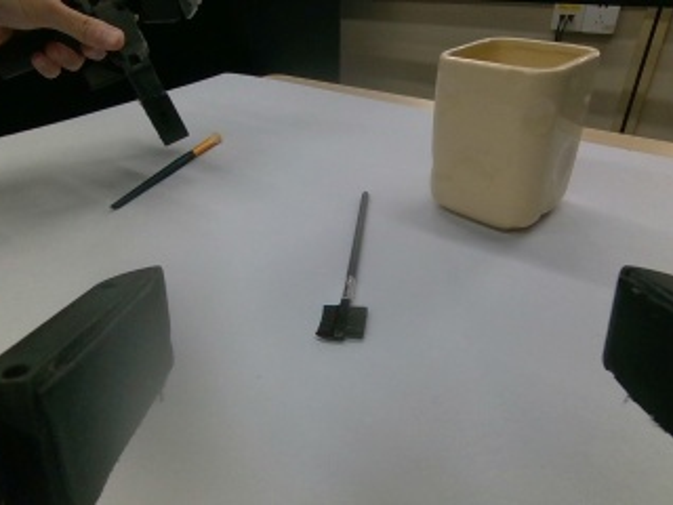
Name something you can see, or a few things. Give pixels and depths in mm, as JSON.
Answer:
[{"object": "cream cup", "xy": [510, 131], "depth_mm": 272}, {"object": "thin black brush", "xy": [354, 247], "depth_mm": 307}]

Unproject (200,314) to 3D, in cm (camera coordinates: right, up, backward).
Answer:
(-7.8, -3.6, -26.5)

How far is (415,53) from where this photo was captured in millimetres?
1620

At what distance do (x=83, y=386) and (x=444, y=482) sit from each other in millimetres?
155

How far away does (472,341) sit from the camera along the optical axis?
0.771 ft

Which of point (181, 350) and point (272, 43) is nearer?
point (181, 350)

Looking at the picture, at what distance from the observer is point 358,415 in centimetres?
20.3

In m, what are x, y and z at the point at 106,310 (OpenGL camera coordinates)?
(-0.035, -0.009, -0.070)

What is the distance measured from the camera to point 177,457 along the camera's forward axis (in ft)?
0.630

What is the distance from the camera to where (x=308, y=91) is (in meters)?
0.626

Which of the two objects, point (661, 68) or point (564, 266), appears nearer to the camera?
point (564, 266)

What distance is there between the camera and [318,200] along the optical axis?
0.369 m

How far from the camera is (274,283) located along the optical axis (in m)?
0.285

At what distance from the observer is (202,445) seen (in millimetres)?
196

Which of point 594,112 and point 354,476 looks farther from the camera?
point 594,112

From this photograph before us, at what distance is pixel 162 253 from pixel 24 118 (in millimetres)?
704

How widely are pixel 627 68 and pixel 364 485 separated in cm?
151.0

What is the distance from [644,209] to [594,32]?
1222 millimetres
